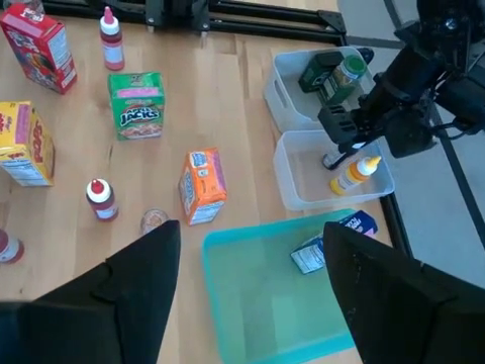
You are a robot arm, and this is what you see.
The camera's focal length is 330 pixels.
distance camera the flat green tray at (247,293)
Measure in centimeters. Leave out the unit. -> 49.4
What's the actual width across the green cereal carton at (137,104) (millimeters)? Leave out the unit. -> 72
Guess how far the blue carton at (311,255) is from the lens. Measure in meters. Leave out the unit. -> 0.462
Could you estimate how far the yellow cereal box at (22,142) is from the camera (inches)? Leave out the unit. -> 15.2
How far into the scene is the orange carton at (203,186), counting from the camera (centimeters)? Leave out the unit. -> 41.0
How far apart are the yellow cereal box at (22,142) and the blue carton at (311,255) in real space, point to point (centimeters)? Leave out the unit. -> 39.9
